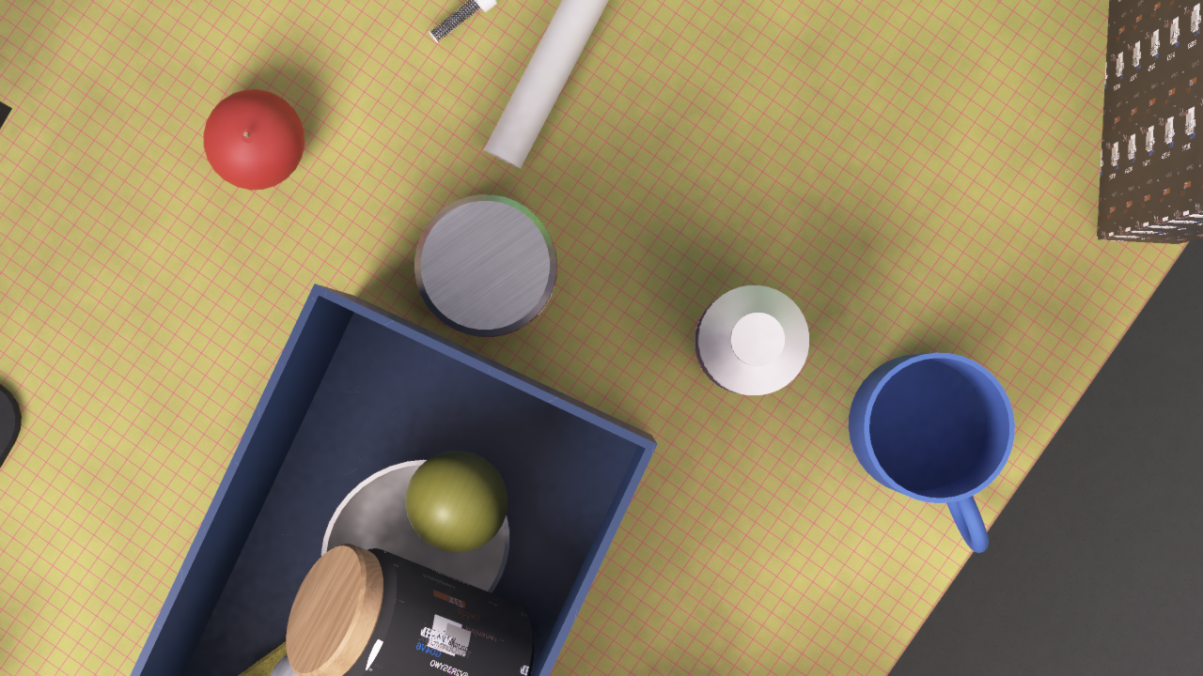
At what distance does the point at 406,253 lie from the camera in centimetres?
167.1

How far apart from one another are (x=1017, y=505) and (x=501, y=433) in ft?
2.76

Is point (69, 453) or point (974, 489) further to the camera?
point (69, 453)

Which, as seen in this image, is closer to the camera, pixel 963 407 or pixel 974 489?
pixel 974 489

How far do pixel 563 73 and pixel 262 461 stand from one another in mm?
300

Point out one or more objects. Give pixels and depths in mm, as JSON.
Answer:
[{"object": "bottle", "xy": [752, 340], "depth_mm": 1533}, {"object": "mug", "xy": [934, 433], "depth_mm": 1664}]

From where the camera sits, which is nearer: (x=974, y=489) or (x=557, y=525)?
(x=974, y=489)

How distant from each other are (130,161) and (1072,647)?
1.07 meters

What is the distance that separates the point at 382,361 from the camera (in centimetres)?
166.7

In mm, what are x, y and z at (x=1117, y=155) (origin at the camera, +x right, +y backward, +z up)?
(303, -1615, 107)

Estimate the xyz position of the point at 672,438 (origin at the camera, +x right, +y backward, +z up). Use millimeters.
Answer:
(43, -1669, -61)

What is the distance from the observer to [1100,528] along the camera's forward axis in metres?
2.39

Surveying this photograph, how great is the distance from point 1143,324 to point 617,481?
0.86 metres

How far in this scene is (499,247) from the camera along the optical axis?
163.6 cm

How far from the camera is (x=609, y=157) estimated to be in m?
1.67

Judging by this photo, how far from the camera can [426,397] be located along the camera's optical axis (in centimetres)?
166.7

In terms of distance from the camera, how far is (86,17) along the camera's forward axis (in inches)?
65.90

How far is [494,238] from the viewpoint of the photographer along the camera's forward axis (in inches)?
64.40
